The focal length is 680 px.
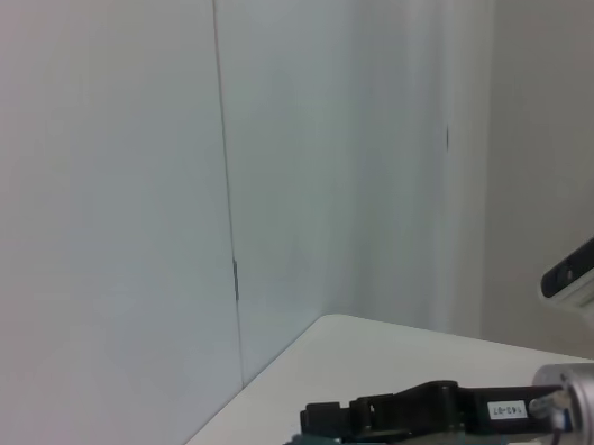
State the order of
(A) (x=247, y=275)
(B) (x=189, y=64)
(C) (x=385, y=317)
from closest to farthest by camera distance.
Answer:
1. (B) (x=189, y=64)
2. (A) (x=247, y=275)
3. (C) (x=385, y=317)

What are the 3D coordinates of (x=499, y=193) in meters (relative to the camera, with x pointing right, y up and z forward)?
(0.478, 0.068, 1.640)

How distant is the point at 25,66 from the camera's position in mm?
432

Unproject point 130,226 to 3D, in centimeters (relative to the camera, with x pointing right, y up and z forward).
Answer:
(-13.3, -0.3, 54.3)

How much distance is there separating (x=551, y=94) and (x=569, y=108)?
49 mm

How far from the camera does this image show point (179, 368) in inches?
24.92

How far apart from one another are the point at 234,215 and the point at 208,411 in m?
0.200

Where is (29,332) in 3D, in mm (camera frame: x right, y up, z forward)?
(-183, -75, 467)

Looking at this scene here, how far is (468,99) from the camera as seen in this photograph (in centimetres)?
142.7

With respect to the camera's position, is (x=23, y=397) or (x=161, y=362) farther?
(x=161, y=362)

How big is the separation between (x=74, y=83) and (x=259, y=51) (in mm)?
252

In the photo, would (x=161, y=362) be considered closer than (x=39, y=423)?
No

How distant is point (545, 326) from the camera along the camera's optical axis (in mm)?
1666

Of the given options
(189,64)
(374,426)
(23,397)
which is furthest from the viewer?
(189,64)

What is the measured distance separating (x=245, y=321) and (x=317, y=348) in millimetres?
133

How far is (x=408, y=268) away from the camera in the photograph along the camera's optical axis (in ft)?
3.939

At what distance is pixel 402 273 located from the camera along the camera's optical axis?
3.871 feet

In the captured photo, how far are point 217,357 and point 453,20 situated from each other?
84.1 centimetres

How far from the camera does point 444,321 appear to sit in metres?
1.465

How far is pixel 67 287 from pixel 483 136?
4.140 ft

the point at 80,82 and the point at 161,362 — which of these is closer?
the point at 80,82

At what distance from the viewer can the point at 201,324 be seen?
65.5 centimetres

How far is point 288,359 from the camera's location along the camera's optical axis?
2.654 ft
